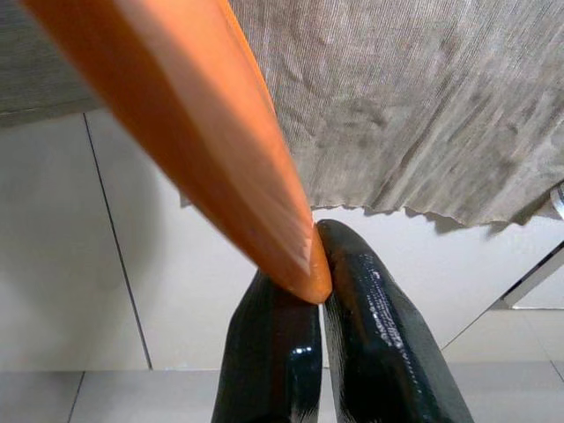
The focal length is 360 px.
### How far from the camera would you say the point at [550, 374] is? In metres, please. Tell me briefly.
Maybe 0.873 m.

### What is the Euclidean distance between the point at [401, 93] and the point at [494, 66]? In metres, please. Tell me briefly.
I'd say 0.067 m.

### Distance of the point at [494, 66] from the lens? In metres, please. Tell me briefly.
Looks like 0.249 m.

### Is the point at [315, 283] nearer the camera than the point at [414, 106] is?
Yes.

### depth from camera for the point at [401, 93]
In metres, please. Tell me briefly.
About 0.260 m from the camera.

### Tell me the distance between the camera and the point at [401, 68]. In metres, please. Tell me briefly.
Roughly 0.244 m from the viewpoint.

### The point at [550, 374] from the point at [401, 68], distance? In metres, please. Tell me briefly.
roughly 1.015 m

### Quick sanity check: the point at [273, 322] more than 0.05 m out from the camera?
Yes.

